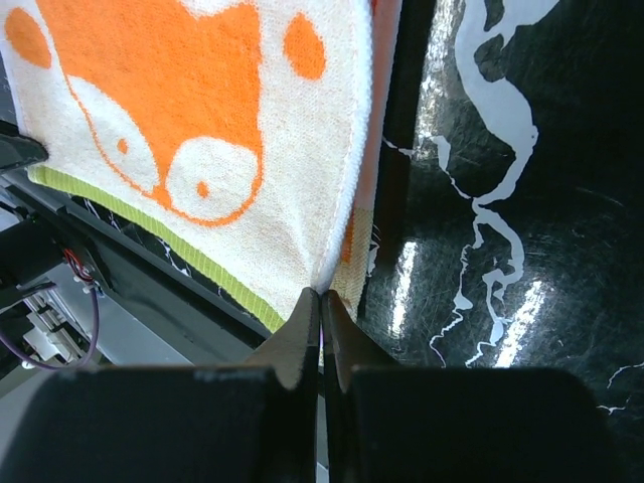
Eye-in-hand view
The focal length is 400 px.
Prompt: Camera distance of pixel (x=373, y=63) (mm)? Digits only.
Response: 110

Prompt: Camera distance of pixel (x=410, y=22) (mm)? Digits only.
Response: 101

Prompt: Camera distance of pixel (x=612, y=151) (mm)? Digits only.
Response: 89

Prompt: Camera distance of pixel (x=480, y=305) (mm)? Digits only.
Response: 139

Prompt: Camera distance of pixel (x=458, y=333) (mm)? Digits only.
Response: 154

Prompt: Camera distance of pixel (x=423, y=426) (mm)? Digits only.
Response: 31

